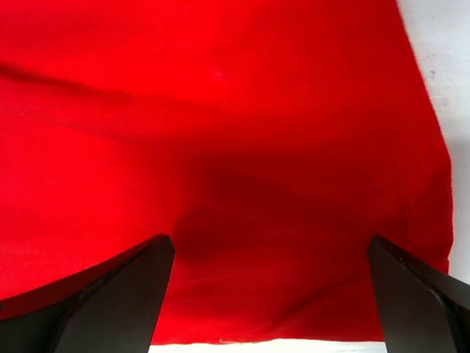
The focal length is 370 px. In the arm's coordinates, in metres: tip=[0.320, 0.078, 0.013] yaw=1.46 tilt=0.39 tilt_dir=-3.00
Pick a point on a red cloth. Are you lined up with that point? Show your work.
Red cloth: at (244, 116)
Going straight down, the gripper lands at: (271, 239)
Error right in the picture ≈ -0.009 m
Error up in the picture ≈ 0.052 m
Picture right, in the arm's axes = (cos(yaw), sin(yaw)) = (cos(1.46), sin(1.46)) = (0.111, 0.994)
Picture up, in the arm's axes = (-sin(yaw), cos(yaw)) = (-0.994, 0.111)
Move = error right · picture right + error up · picture up = -0.009 · (0.111, 0.994) + 0.052 · (-0.994, 0.111) = (-0.053, -0.003) m
Target = tip + move = (0.320, 0.078) + (-0.053, -0.003) = (0.267, 0.075) m
Distance to move = √((-0.053)² + (-0.003)²) = 0.053 m
Lined up (within 0.02 m)? 0.053 ≥ 0.02, so no
